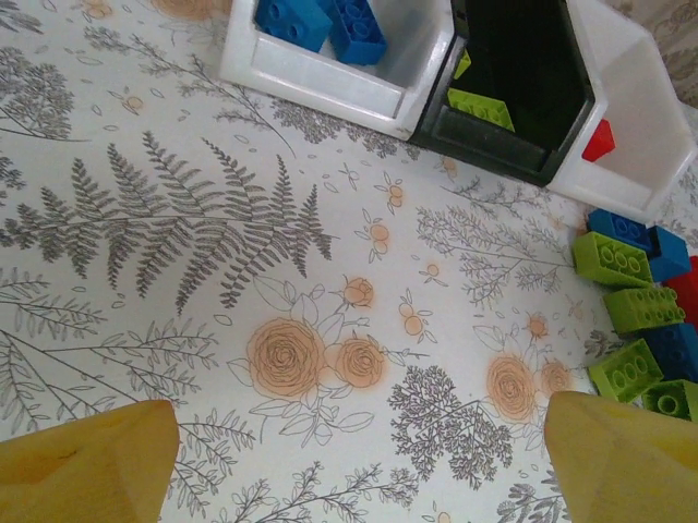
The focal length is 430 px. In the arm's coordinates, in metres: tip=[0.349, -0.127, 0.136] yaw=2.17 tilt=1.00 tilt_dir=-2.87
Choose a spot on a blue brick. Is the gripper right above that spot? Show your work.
Blue brick: at (604, 222)
Spot straight below the gripper: (242, 448)
Offset right in the picture: about 0.277 m
Offset up in the picture: about 0.174 m
Picture right, in the arm's axes = (cos(yaw), sin(yaw)) = (cos(2.17), sin(2.17)) = (-0.564, 0.826)
Picture up, in the arm's axes = (-sin(yaw), cos(yaw)) = (-0.826, -0.564)
Move = offset right * picture right + offset up * picture up = 0.277 * (-0.564, 0.826) + 0.174 * (-0.826, -0.564) = (-0.300, 0.131) m
New position = tip + move = (0.349, -0.127) + (-0.300, 0.131) = (0.049, 0.004) m
Length of the move = sqrt((-0.300)^2 + 0.131^2) = 0.327 m
Lined up (within 0.02 m)? 0.327 >= 0.02, so no
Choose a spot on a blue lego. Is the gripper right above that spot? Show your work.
Blue lego: at (670, 262)
Spot straight below the gripper: (242, 448)
Offset right in the picture: about 0.331 m
Offset up in the picture: about 0.144 m
Picture right, in the arm's axes = (cos(yaw), sin(yaw)) = (cos(2.17), sin(2.17)) = (-0.564, 0.826)
Picture up, in the arm's axes = (-sin(yaw), cos(yaw)) = (-0.826, -0.564)
Move = offset right * picture right + offset up * picture up = 0.331 * (-0.564, 0.826) + 0.144 * (-0.826, -0.564) = (-0.306, 0.192) m
New position = tip + move = (0.349, -0.127) + (-0.306, 0.192) = (0.043, 0.065) m
Length of the move = sqrt((-0.306)^2 + 0.192^2) = 0.361 m
Lined up (within 0.02 m)? 0.361 >= 0.02, so no
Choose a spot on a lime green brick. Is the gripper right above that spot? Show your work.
Lime green brick: at (628, 371)
Spot straight below the gripper: (242, 448)
Offset right in the picture: about 0.270 m
Offset up in the picture: about 0.054 m
Picture right, in the arm's axes = (cos(yaw), sin(yaw)) = (cos(2.17), sin(2.17)) = (-0.564, 0.826)
Picture up, in the arm's axes = (-sin(yaw), cos(yaw)) = (-0.826, -0.564)
Move = offset right * picture right + offset up * picture up = 0.270 * (-0.564, 0.826) + 0.054 * (-0.826, -0.564) = (-0.197, 0.193) m
New position = tip + move = (0.349, -0.127) + (-0.197, 0.193) = (0.152, 0.066) m
Length of the move = sqrt((-0.197)^2 + 0.193^2) = 0.276 m
Lined up (within 0.02 m)? 0.276 >= 0.02, so no
